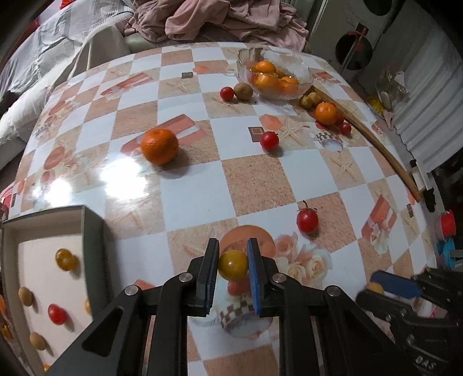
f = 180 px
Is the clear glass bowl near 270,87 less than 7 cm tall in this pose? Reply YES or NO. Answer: YES
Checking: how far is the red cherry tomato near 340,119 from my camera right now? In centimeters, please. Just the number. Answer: 23.2
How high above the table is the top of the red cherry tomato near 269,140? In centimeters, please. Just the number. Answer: 1.8
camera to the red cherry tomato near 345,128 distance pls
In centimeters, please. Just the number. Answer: 22.9
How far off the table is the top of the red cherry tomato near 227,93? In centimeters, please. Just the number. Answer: 1.7
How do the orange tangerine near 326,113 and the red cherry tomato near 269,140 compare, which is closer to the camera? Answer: red cherry tomato
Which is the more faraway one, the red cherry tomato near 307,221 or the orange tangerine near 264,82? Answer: orange tangerine
